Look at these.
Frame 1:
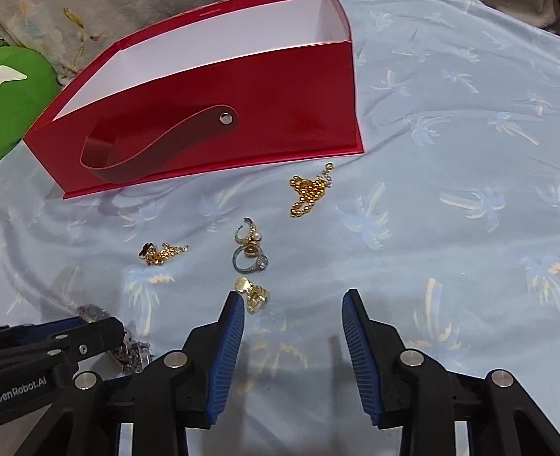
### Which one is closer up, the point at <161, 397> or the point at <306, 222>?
The point at <161, 397>

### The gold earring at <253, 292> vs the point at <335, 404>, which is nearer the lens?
The point at <335, 404>

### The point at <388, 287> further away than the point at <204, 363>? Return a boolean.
True

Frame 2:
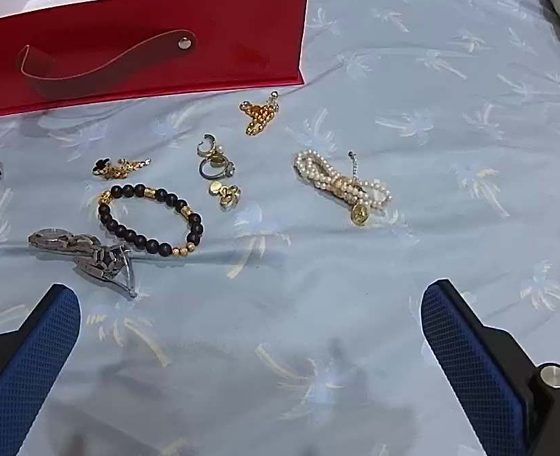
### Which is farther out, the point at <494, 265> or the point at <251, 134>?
The point at <251, 134>

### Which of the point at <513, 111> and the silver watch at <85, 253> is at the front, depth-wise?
The silver watch at <85, 253>

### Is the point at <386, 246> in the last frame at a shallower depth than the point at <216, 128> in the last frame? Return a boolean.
True

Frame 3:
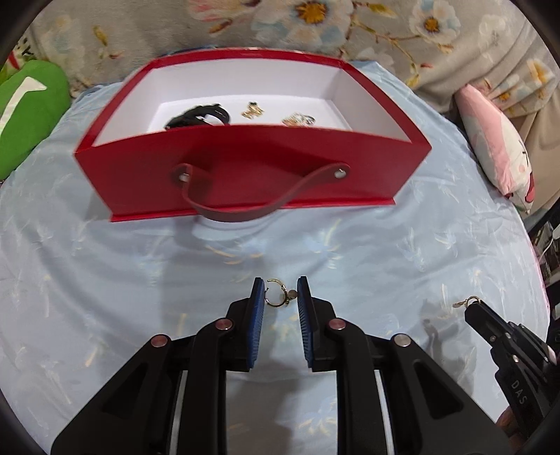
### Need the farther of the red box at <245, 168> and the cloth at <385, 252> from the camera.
The cloth

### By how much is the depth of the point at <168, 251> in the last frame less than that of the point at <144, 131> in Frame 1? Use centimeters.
5.7 centimeters

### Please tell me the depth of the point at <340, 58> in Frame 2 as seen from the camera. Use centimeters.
37.7 centimeters

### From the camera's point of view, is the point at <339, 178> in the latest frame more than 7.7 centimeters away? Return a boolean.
True

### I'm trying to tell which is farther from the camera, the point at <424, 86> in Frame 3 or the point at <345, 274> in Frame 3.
The point at <424, 86> in Frame 3

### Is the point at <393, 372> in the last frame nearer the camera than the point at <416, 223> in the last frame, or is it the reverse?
The point at <393, 372> in the last frame

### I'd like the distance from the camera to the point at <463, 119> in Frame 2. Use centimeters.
34.0 centimeters

